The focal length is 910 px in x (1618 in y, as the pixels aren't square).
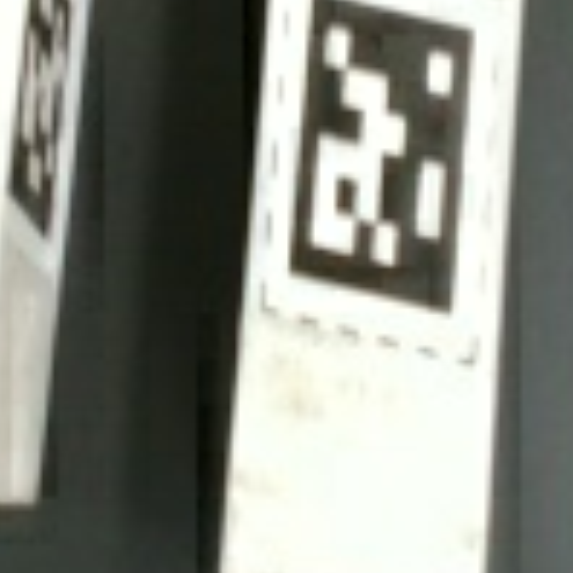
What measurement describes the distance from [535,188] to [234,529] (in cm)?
6.1

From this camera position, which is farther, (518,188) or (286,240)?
(518,188)

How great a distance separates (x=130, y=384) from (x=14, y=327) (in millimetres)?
23

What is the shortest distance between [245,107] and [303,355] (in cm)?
4.0

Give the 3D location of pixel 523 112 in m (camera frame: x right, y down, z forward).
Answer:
(0.036, -0.015, 0.140)

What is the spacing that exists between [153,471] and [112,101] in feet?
0.11

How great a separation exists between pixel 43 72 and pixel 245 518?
0.147 ft

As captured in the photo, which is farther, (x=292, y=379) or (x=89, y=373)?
(x=89, y=373)

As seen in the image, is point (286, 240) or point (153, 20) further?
point (153, 20)

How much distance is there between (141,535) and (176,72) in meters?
0.04

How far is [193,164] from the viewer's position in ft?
0.46

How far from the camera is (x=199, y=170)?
0.455ft

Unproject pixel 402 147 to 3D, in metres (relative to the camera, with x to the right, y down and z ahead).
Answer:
(0.014, -0.009, 0.109)

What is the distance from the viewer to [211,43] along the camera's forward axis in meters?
0.14

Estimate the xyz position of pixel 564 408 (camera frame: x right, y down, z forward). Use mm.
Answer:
(42, 10, 137)

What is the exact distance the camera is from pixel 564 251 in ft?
0.46

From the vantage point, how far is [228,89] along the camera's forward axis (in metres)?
0.14

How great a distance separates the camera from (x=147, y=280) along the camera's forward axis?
0.450 ft

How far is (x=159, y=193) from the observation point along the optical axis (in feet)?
0.45

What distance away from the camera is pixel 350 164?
10.8 centimetres

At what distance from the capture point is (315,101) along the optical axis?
0.11 meters
